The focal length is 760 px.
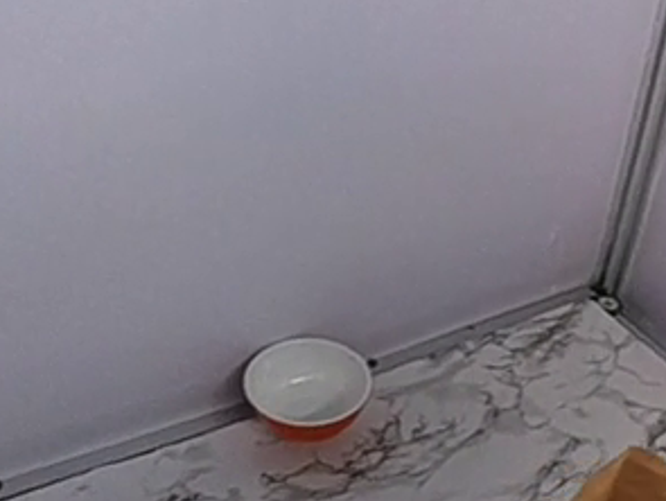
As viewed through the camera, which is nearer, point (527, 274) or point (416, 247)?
point (416, 247)

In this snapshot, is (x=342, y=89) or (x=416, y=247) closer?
(x=342, y=89)

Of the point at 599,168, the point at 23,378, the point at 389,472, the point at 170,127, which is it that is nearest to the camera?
the point at 170,127

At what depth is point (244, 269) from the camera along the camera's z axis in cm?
69.0

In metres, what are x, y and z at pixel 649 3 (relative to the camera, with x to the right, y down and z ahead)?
(0.334, -0.272, 0.745)

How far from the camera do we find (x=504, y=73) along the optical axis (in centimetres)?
71.0

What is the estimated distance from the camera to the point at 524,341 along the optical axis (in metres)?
0.835

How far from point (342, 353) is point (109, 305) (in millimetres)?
230

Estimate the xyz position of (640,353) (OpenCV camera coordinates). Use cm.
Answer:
(34.9, 11.9, 81.7)

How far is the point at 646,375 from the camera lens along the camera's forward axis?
0.785 m

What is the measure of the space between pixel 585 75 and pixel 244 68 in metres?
0.377

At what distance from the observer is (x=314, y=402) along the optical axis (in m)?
0.724

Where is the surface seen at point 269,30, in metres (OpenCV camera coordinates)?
(-0.053, -0.171, 0.582)

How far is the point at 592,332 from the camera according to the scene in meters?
0.851

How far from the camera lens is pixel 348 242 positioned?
0.729 meters

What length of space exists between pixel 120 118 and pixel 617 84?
1.748ft

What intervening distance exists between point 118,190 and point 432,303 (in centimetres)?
38.0

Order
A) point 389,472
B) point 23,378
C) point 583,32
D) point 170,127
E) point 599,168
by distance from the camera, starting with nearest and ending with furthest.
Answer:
point 170,127, point 23,378, point 389,472, point 583,32, point 599,168

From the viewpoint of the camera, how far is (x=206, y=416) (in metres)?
0.736

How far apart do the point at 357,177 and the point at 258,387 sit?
0.215 m

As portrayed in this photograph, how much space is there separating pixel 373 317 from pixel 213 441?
213 mm

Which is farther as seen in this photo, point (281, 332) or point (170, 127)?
point (281, 332)

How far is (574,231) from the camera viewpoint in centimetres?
88.4
